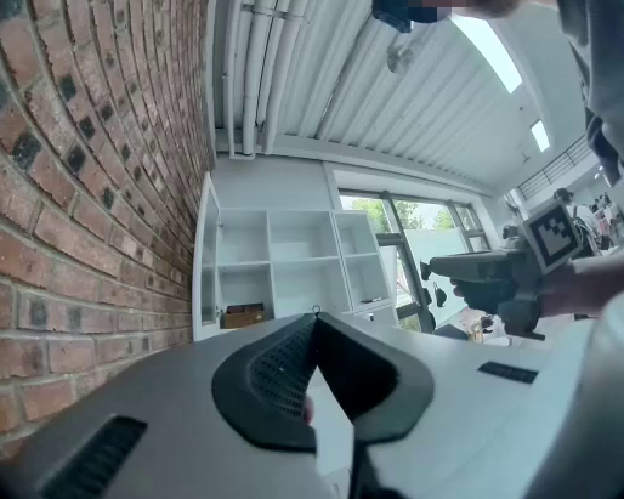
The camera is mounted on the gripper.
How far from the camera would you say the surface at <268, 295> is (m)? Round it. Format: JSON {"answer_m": 1.08}
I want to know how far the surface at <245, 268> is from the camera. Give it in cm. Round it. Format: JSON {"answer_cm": 96}
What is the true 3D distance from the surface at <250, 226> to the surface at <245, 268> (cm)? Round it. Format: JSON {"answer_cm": 32}
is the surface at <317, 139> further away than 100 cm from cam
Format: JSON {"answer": true}
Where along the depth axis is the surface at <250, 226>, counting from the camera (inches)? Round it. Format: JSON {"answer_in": 45}
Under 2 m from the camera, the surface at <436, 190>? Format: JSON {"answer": false}
